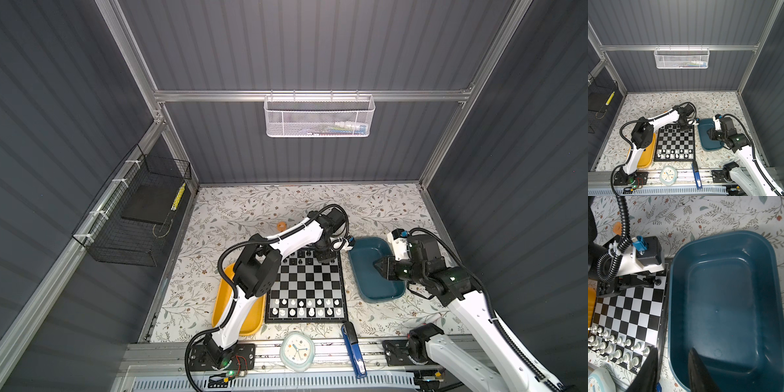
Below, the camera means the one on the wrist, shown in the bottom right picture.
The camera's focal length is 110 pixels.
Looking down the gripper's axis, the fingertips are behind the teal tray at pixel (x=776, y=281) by 7.6 cm.
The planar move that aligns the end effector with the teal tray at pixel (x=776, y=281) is 14.2 cm right and 3.2 cm up.
